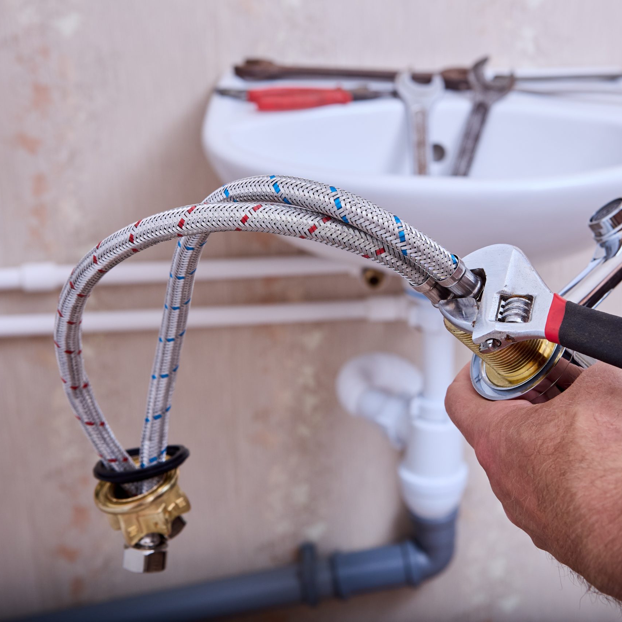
lens-to-red-handled screwdriver distance	63.8 cm
direct distance the red-handled screwdriver @ (300, 96)–the spot at (378, 335)	28.2 cm
lens-to-hose end fitting @ (144, 519) distance	38.5 cm
the braided steel hose @ (192, 237) range from camera	33.1 cm
deeper of the brass threaded nut @ (508, 358) and the chrome wrench on sink @ (479, 112)	The chrome wrench on sink
camera depth of the spot at (155, 429)	38.8 cm
